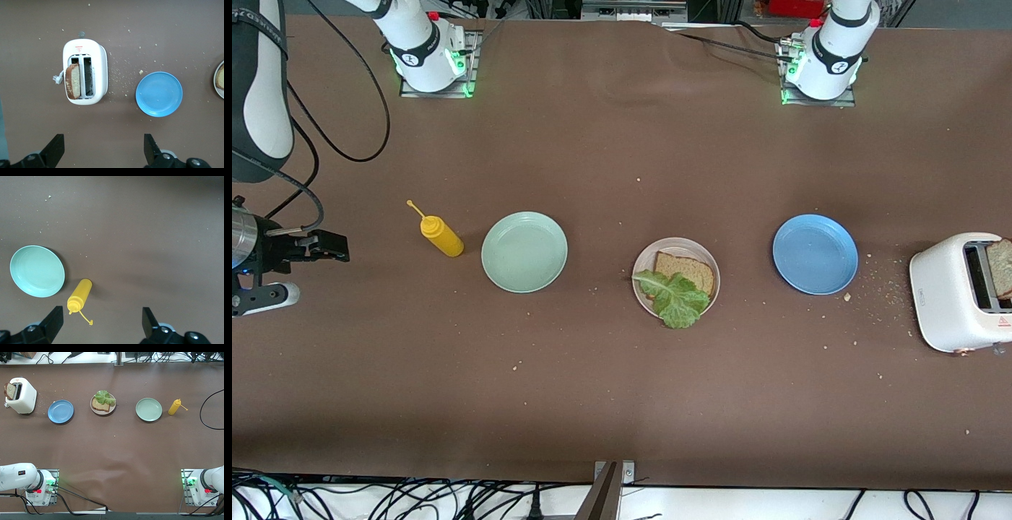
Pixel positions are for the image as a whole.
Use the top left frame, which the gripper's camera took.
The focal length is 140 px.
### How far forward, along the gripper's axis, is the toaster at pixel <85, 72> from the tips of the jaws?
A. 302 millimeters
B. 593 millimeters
A

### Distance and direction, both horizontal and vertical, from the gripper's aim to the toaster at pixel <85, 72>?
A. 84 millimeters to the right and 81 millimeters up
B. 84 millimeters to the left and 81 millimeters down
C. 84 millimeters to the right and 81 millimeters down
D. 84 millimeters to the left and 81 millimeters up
D

